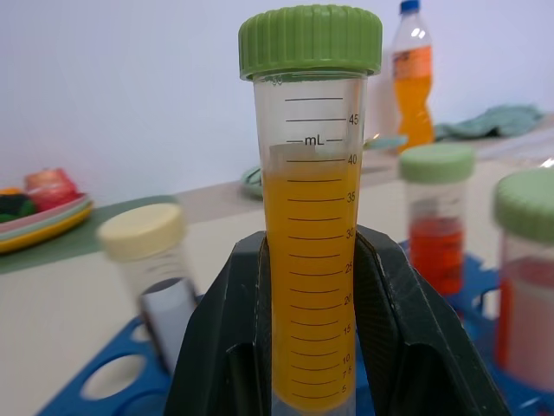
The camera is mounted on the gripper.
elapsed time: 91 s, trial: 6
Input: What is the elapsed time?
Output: 91 s
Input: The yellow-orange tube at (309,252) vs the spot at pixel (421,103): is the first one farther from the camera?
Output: no
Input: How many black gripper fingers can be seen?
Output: Two
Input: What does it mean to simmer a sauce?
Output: To cook it gently just below boiling
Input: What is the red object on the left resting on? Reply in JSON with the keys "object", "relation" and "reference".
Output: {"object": "red object", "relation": "on", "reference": "stack of plates"}
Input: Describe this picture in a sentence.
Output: A black gripper holds a capped, graduated plastic tube of orange liquid above a table, with other capped tubes, a blue rack, a drink bottle and some stacked plates behind it.
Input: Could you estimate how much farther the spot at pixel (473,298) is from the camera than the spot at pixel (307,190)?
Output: about 93 millimeters
